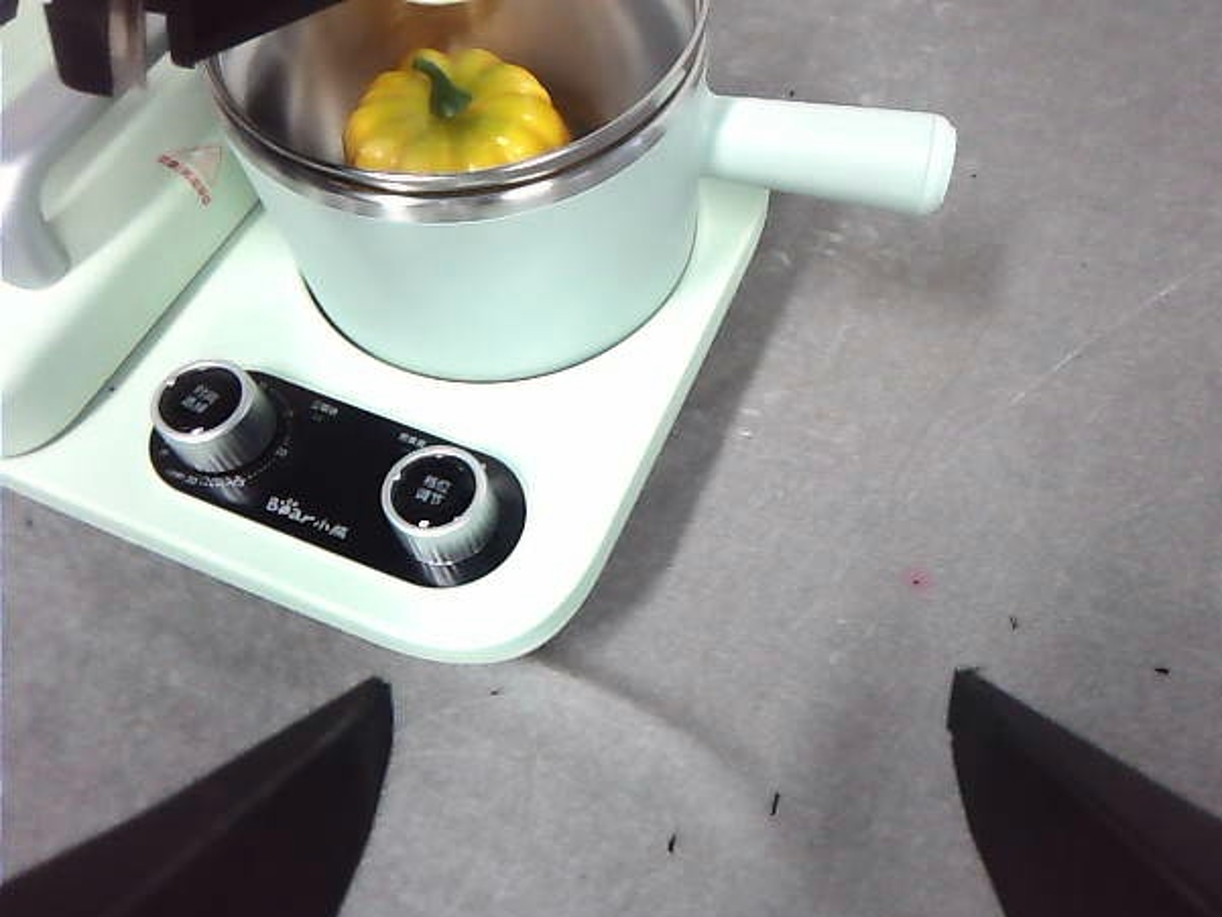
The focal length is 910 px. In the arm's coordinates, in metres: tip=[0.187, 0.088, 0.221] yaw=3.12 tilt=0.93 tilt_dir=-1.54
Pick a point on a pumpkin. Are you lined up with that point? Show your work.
Pumpkin: pixel (458, 112)
Where the gripper would land if lowered vertically: (705, 914)
Gap right in the image: about -0.080 m
Gap up in the image: about 0.237 m
Image right, in the arm's axes = (cos(yaw), sin(yaw)) = (cos(3.12), sin(3.12)) = (-1.000, 0.022)
Image up, in the arm's axes = (-sin(yaw), cos(yaw)) = (-0.022, -1.000)
Move = gap right * image right + gap up * image up = -0.080 * (-1.000, 0.022) + 0.237 * (-0.022, -1.000) = (0.075, -0.239) m
Target = tip + move = (0.187, 0.088) + (0.075, -0.239) = (0.262, -0.151) m
Distance to move = sqrt(0.075^2 + (-0.239)^2) = 0.250 m
Lined up (within 0.02 m)? 0.250 >= 0.02, so no
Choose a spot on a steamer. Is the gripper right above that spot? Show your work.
Steamer: pixel (511, 267)
Where the gripper would land if lowered vertically: (705, 914)
Gap right in the image: about -0.055 m
Gap up in the image: about 0.163 m
Image right, in the arm's axes = (cos(yaw), sin(yaw)) = (cos(3.12), sin(3.12)) = (-1.000, 0.022)
Image up, in the arm's axes = (-sin(yaw), cos(yaw)) = (-0.022, -1.000)
Move = gap right * image right + gap up * image up = -0.055 * (-1.000, 0.022) + 0.163 * (-0.022, -1.000) = (0.051, -0.164) m
Target = tip + move = (0.187, 0.088) + (0.051, -0.164) = (0.238, -0.076) m
Distance to move = sqrt(0.051^2 + (-0.164)^2) = 0.172 m
Lined up (within 0.02 m)? 0.172 >= 0.02, so no
